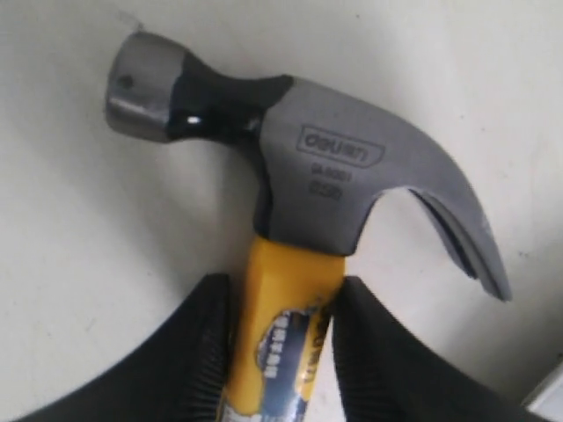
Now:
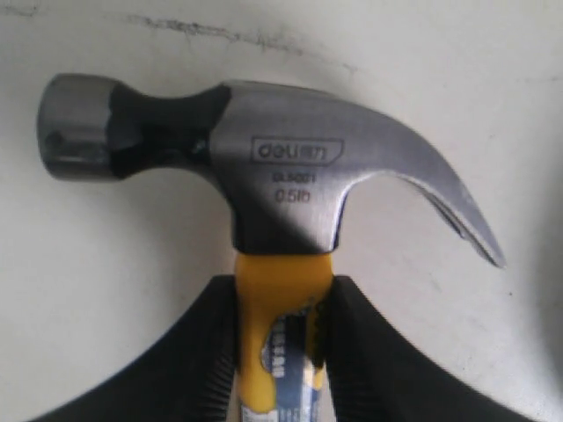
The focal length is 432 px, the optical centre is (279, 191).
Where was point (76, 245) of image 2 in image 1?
out of view
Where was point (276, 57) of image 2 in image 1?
hidden
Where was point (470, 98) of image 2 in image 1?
[424, 224]
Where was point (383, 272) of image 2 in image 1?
hidden
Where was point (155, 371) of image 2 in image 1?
on the gripper
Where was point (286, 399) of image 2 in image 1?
moved
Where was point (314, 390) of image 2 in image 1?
moved
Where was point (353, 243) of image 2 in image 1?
hidden
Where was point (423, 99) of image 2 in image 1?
[383, 209]
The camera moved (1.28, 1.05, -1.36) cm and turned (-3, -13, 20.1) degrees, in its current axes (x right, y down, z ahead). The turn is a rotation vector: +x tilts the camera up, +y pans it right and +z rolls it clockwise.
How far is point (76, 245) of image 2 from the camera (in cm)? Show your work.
Same point in image 1: out of view, so can't triangulate
Depth ≈ 13.6 cm
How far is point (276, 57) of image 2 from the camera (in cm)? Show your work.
Same point in image 1: hidden, so can't triangulate
Depth ≈ 12.1 cm
